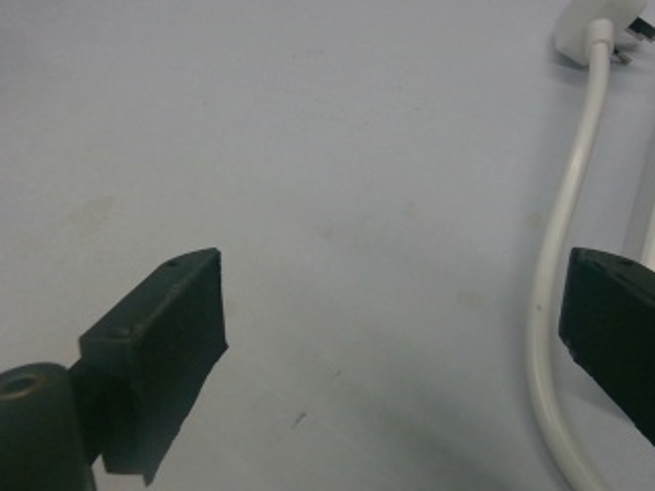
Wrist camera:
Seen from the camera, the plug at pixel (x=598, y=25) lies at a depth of 7 inches.
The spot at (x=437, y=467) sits 5 inches from the camera.
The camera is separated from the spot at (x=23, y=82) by 11 inches.
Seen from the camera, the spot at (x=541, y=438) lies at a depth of 5 inches.
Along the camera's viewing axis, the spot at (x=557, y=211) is 6 inches out.
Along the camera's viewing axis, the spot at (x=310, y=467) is 5 inches out.
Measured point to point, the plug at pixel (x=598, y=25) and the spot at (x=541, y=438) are 7 inches apart.
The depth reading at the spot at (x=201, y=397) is 6 inches.
